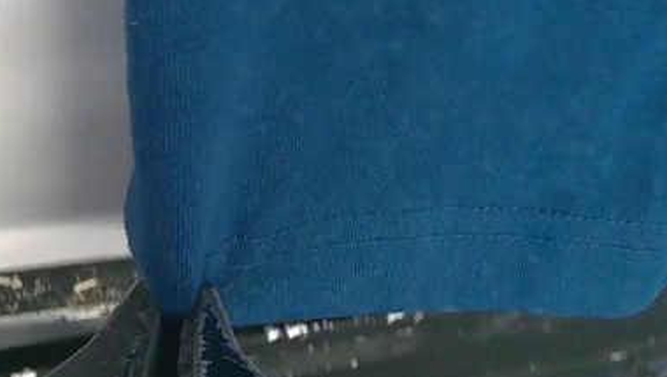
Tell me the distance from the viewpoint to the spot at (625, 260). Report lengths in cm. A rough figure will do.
Looks like 18cm.

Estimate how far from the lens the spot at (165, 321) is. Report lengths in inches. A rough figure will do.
That's 5in.

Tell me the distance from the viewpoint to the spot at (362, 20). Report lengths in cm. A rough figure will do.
14cm, roughly.

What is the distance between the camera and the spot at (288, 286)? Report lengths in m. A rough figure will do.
I'd estimate 0.15m.

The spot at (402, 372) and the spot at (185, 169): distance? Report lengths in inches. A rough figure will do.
Approximately 6in.

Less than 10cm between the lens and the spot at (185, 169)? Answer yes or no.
no

